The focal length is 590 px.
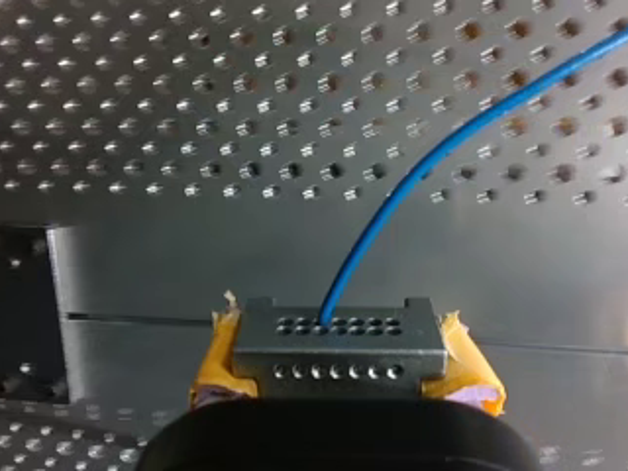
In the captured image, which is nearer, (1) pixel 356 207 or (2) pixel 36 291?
(1) pixel 356 207

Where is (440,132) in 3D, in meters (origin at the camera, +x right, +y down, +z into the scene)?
(0.056, -0.045, 0.260)

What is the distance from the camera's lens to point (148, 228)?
30.0 centimetres

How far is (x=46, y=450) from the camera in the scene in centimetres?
34.1

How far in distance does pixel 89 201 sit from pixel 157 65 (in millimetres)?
77

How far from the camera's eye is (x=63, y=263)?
31.4cm

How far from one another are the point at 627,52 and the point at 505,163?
0.208 ft

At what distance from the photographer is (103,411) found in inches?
12.89

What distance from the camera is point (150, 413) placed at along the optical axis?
0.321 meters

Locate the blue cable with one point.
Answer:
(422, 167)

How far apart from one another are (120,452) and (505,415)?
0.208 m

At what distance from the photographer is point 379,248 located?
276 mm

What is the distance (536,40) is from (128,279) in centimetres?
22.4

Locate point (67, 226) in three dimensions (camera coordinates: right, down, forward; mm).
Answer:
(-127, -4, 310)

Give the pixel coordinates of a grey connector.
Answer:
(334, 340)

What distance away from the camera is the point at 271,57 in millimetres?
270

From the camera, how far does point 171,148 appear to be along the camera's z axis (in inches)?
11.36

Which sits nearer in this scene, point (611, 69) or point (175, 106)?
point (611, 69)

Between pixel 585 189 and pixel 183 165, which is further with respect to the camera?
pixel 183 165
